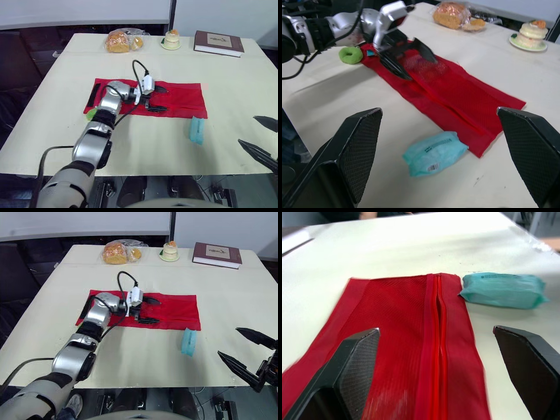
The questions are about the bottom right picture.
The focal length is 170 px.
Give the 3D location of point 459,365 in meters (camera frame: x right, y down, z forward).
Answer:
(0.032, 0.042, 0.151)

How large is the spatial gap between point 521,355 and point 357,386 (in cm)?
7.1

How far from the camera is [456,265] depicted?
307mm

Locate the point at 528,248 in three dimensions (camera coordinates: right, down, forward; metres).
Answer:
(0.205, -0.134, 0.325)

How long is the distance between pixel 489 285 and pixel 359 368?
189 mm

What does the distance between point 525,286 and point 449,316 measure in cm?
9.7

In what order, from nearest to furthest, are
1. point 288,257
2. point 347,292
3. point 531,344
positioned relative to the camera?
point 531,344 < point 347,292 < point 288,257

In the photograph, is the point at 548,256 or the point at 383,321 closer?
the point at 383,321

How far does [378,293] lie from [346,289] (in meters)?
0.065

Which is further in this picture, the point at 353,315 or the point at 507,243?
the point at 507,243

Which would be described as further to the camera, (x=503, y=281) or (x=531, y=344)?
(x=503, y=281)

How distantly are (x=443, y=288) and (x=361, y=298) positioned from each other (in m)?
0.120

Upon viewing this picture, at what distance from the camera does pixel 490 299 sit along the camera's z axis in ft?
0.682

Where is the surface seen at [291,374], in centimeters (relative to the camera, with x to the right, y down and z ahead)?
(-13.3, 5.7, 16.8)

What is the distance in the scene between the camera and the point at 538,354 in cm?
6.4

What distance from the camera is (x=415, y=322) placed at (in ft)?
0.649

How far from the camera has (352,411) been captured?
6.3cm

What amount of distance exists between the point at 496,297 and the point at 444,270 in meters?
0.121

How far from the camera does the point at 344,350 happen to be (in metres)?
0.069

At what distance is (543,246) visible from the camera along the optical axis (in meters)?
0.326

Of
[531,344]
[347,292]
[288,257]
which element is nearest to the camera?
[531,344]

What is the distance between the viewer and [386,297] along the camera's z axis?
23.8 cm

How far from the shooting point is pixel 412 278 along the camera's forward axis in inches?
10.61
